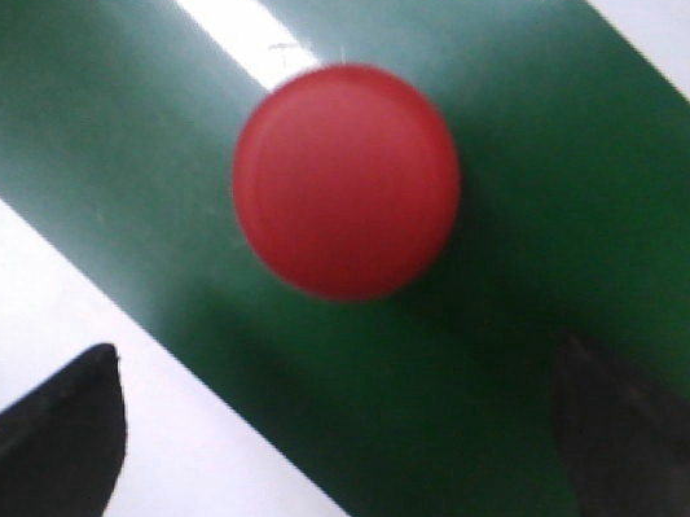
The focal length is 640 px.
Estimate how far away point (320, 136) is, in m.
0.112
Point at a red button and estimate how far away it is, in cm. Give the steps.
Location: (346, 171)
Edges: (346, 65), (346, 299)
Apparent size = 299 − 65 = 234 px
Physical size ≈ 4.3 cm
Distance from the camera = focal length × physical size / apparent size = 640 × 4.3 / 234 = 11.8 cm
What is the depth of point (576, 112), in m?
0.174
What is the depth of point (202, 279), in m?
0.185
